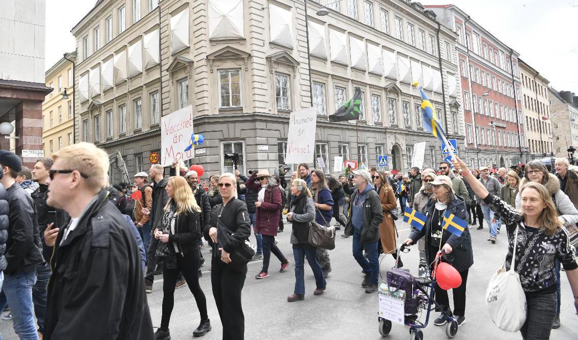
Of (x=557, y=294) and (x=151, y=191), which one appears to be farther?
(x=151, y=191)

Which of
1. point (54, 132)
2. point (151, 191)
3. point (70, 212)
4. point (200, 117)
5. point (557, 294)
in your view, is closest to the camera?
point (70, 212)

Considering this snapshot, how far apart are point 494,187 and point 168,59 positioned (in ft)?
59.4

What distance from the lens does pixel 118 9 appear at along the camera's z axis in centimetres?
2672

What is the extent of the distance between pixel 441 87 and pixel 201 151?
26.2 meters

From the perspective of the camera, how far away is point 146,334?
214 cm

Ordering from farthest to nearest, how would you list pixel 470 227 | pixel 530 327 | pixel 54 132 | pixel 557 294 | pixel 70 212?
pixel 54 132
pixel 470 227
pixel 557 294
pixel 530 327
pixel 70 212

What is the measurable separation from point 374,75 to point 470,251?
24.4 m

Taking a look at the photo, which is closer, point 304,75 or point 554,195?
point 554,195

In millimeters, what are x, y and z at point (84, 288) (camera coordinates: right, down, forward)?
(-979, 566, 1804)

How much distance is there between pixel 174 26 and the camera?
2073 centimetres

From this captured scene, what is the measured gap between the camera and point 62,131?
37.4 metres

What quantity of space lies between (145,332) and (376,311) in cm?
387

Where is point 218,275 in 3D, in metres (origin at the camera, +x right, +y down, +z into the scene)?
(-0.78, 1.18, 4.19)

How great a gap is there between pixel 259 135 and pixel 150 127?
832cm

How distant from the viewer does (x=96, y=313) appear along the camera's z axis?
1.80 m

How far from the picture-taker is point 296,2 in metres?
21.9

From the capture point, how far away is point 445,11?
4041 centimetres

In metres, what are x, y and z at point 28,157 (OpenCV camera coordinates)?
(-8.55, -0.42, 12.38)

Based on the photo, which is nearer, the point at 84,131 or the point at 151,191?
the point at 151,191

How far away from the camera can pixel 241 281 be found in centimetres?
410

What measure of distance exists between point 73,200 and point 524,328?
355cm

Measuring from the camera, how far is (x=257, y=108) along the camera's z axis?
63.6ft
